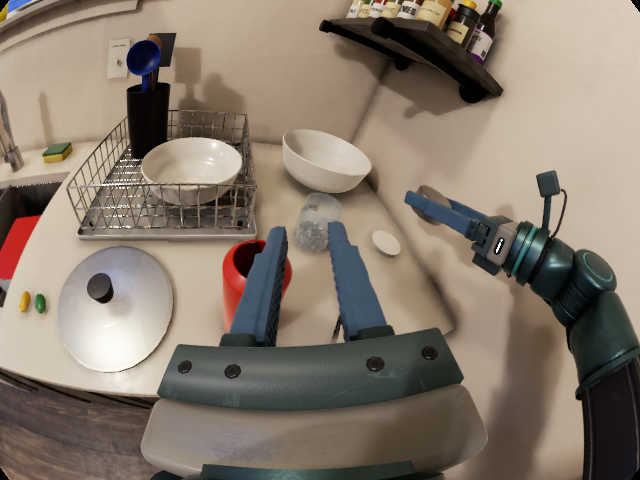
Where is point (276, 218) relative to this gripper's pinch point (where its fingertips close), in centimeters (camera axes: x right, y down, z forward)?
(-8.1, -4.1, 31.4)

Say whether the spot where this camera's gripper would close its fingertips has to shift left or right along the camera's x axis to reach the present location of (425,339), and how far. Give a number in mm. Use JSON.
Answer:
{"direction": "right", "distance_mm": 38}

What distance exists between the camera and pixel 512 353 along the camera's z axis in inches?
11.88

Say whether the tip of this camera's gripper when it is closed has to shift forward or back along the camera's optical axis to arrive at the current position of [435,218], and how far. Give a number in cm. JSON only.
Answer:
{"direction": "forward", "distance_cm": 8.6}

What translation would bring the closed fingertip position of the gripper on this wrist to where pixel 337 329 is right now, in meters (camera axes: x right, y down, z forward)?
(0.036, 0.143, 0.181)

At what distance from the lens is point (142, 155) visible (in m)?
0.432

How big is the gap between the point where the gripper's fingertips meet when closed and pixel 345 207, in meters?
0.438

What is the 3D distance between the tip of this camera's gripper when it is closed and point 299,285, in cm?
23.5

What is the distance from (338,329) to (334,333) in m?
0.010

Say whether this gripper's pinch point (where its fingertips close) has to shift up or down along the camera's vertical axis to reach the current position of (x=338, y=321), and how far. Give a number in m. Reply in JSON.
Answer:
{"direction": "down", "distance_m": 0.133}

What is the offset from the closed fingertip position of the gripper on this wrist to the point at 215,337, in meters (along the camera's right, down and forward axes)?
(-0.133, 0.136, 0.113)

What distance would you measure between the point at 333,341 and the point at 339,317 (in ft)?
0.146

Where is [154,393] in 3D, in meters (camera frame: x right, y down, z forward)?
(-0.203, 0.188, 0.196)

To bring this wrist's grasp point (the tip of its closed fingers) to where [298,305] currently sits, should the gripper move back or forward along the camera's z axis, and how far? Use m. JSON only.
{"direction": "forward", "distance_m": 0.193}

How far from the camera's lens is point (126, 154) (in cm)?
46.0

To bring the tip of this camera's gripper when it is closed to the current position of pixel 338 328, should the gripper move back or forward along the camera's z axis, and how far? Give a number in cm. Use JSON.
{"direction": "forward", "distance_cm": 18.3}

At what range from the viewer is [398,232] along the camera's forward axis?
597 mm

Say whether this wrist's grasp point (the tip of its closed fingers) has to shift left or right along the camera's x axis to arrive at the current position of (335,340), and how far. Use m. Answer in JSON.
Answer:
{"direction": "right", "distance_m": 0.032}

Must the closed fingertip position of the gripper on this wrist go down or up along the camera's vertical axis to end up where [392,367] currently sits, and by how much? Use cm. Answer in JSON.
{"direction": "down", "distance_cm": 3.6}
